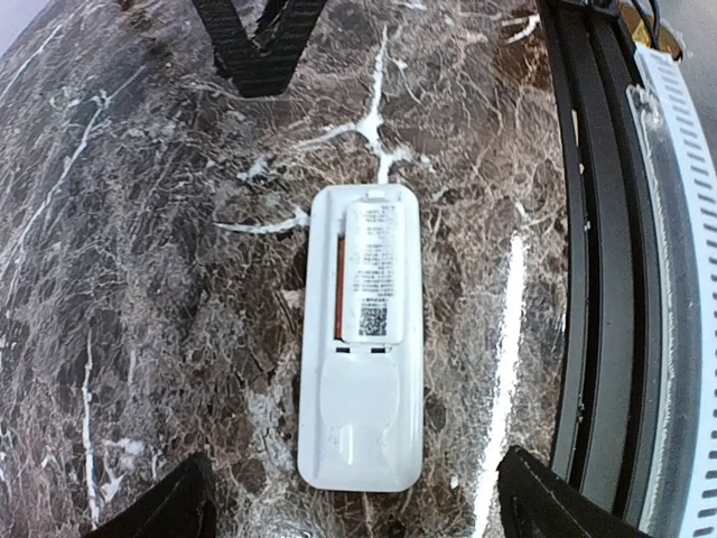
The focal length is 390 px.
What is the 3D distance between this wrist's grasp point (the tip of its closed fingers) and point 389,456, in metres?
0.043

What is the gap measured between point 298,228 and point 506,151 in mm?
119

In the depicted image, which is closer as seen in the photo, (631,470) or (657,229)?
(631,470)

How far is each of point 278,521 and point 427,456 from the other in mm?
71

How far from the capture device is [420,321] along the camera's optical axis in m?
0.150

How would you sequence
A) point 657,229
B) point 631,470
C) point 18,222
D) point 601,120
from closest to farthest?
1. point 631,470
2. point 657,229
3. point 601,120
4. point 18,222

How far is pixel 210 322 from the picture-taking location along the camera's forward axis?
176mm

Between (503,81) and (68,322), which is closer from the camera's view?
(68,322)

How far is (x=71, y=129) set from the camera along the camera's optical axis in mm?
243

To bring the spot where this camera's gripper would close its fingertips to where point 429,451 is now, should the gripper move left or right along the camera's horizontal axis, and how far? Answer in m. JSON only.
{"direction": "right", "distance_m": 0.031}

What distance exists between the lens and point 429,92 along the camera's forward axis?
0.211 m

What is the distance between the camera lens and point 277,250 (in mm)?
185

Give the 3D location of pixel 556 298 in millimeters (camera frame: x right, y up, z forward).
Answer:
(97, -13, 162)

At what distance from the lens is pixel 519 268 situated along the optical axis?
16.9 cm

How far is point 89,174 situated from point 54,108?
0.129m

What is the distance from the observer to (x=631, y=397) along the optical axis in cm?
14.1

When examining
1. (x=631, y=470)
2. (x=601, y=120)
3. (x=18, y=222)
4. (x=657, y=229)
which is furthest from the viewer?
(x=18, y=222)

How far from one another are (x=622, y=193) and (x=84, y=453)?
0.330 metres

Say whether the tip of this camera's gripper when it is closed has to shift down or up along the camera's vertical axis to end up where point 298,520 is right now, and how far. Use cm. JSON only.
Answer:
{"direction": "down", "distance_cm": 5.4}

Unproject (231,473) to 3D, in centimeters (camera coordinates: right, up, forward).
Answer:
(-5.3, -9.1, 15.1)

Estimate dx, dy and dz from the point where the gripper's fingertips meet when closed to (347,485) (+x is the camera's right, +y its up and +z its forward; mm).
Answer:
(-3, -27, 37)

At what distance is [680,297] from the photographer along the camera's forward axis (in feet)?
0.488

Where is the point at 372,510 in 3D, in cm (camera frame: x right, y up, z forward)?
(1.0, -10.1, 14.0)

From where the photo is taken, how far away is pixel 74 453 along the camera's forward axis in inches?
6.21

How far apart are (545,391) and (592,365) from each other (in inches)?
1.08

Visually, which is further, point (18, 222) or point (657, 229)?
point (18, 222)

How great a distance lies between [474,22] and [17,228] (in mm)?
377
